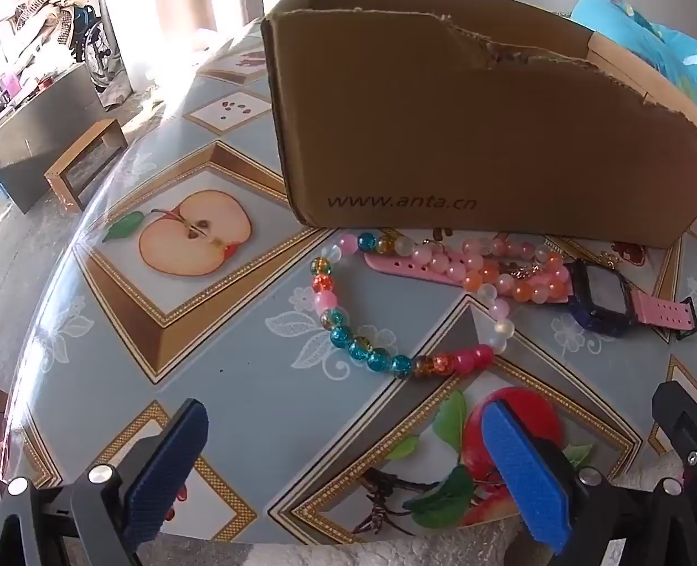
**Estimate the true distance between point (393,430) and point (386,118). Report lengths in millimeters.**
Roughly 124 mm

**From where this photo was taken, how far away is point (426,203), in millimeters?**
Roughly 167 mm

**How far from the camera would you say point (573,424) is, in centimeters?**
Roughly 12.3 cm

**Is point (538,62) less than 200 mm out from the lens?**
Yep

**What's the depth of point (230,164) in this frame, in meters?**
Roughly 0.213 m

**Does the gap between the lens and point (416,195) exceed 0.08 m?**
Yep

